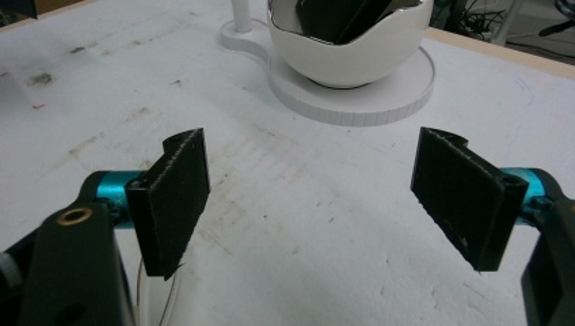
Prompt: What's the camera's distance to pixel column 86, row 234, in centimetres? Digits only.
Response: 6.0

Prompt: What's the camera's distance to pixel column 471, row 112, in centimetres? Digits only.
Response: 26.3

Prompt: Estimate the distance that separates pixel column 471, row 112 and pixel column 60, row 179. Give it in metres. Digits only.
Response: 0.347

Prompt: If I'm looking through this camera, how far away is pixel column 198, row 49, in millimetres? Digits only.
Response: 353

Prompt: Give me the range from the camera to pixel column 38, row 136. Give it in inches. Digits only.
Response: 10.2

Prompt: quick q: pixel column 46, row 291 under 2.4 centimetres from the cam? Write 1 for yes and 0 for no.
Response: 0

